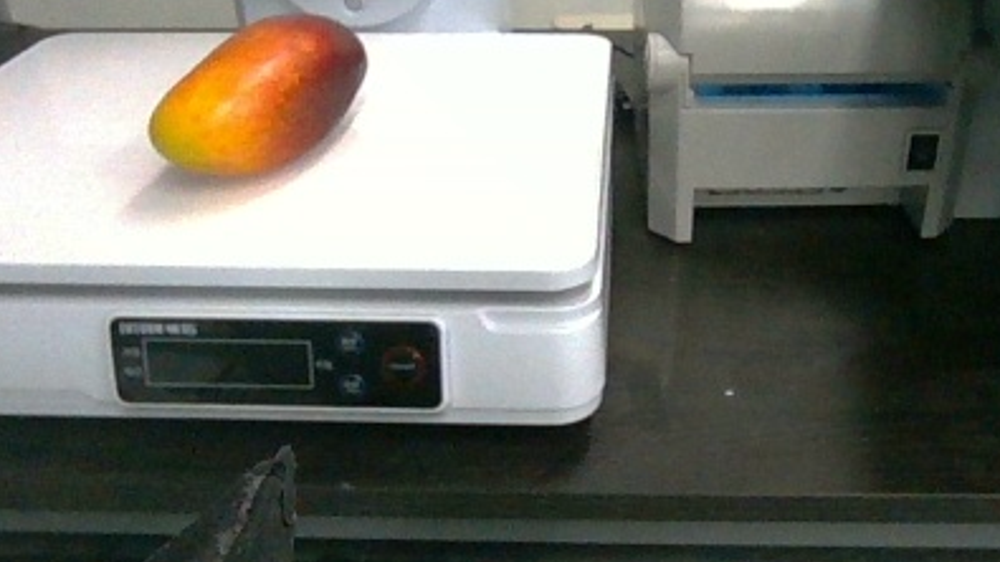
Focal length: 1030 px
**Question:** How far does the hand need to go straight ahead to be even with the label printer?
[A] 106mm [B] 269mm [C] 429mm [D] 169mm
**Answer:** C

